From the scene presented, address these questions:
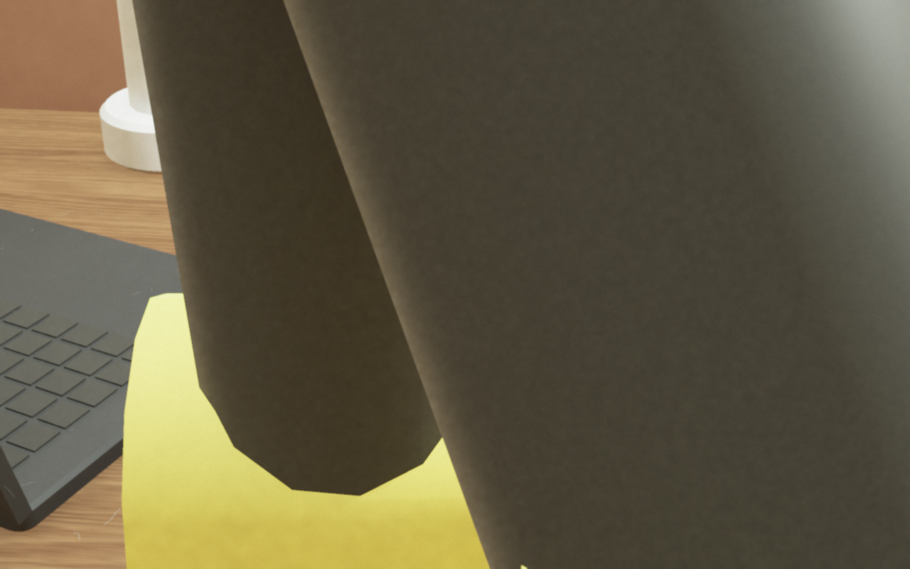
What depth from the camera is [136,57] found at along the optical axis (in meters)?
0.788

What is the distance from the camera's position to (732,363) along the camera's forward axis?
120 millimetres

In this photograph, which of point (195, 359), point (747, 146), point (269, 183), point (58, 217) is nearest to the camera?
point (747, 146)

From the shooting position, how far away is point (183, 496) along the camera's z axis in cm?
30.4

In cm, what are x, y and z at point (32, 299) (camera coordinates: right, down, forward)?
(-22.2, 0.8, 63.1)

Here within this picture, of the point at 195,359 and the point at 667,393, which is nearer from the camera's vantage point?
the point at 667,393

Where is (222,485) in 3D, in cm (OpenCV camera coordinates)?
(-5.9, 5.1, 30.5)

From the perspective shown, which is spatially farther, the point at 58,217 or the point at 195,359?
the point at 58,217

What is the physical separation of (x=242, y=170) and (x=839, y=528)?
0.153 m

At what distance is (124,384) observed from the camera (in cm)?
56.2

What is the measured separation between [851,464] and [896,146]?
3.3 centimetres

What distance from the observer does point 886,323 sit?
0.121m

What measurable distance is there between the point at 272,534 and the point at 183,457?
3.0 centimetres

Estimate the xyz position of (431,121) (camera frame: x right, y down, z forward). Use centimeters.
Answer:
(-0.3, -1.8, 13.3)

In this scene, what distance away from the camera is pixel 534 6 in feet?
0.408

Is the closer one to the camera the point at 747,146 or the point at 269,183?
the point at 747,146

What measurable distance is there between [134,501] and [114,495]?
22.0cm

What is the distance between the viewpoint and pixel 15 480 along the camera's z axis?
47.3cm

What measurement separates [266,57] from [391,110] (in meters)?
0.091

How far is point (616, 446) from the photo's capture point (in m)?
0.125

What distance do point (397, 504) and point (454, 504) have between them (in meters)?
0.015

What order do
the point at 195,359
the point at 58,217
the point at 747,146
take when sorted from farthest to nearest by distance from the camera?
1. the point at 58,217
2. the point at 195,359
3. the point at 747,146

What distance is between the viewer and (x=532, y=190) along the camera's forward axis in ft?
0.412
